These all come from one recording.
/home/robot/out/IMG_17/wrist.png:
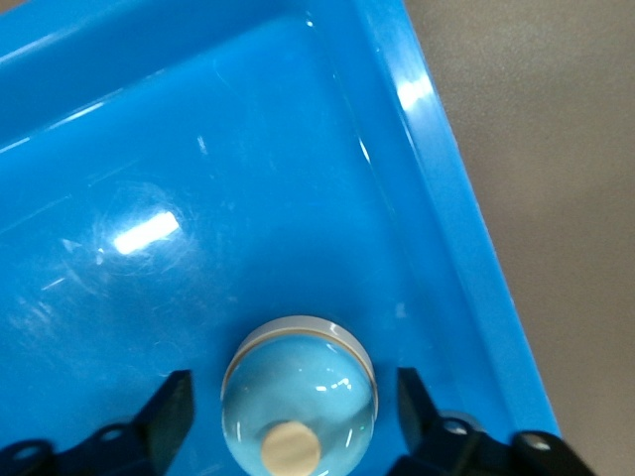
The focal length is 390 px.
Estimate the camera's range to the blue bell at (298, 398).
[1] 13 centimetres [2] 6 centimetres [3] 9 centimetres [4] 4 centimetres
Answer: 1
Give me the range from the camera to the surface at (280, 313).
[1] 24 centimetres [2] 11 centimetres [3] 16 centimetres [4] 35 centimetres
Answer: 3
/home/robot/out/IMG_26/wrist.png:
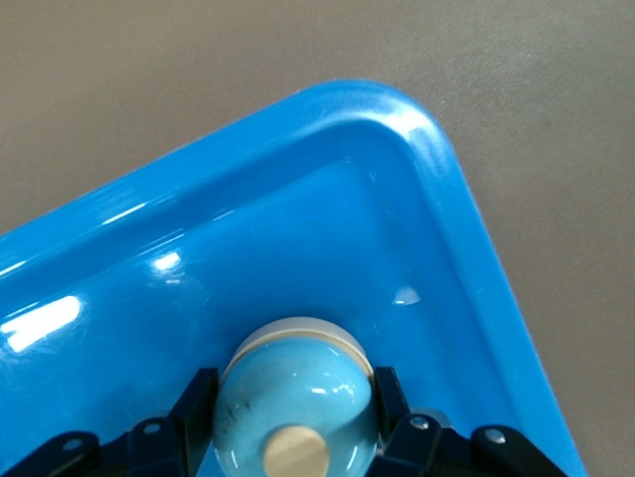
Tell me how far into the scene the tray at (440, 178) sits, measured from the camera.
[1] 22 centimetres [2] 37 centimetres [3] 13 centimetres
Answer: 3
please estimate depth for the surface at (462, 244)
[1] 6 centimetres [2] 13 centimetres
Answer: 2
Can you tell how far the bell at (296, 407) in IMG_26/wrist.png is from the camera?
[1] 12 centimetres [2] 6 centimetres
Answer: 1
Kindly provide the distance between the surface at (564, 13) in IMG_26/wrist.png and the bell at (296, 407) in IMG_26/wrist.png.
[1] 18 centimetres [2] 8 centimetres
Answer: 1
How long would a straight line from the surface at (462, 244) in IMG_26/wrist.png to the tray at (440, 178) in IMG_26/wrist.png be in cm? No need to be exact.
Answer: 2 centimetres
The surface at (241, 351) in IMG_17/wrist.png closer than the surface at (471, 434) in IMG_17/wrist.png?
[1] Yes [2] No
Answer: 2
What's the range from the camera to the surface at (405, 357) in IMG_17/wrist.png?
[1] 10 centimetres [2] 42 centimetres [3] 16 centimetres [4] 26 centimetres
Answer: 3
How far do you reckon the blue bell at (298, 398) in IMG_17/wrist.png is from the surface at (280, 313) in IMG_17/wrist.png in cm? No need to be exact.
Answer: 4 centimetres
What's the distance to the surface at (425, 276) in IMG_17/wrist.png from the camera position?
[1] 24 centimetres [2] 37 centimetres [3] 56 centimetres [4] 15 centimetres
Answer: 4
